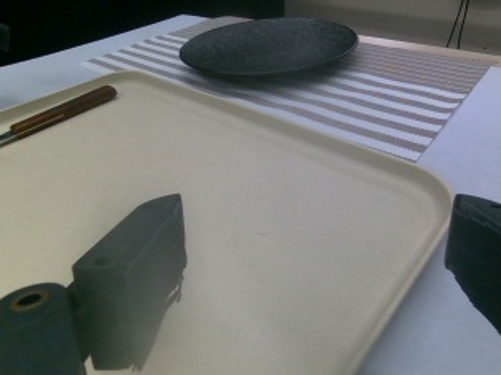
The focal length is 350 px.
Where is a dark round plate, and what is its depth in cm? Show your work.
Pixel: (269, 46)
Edges: (180, 55), (357, 39)
Span in pixels = √((357 − 180)² + (55 − 39)²) = 178 px
Physical span ≈ 20.0 cm
Depth = focal length × physical span ÷ span in pixels = 350 × 20.0 ÷ 178 = 39.3 cm
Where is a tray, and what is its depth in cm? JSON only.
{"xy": [315, 215], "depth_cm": 20.1}
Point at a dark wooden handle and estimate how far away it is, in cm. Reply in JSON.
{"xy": [102, 94], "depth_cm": 34.3}
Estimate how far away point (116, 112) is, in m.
0.328
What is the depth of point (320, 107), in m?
0.311
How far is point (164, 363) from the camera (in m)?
0.139
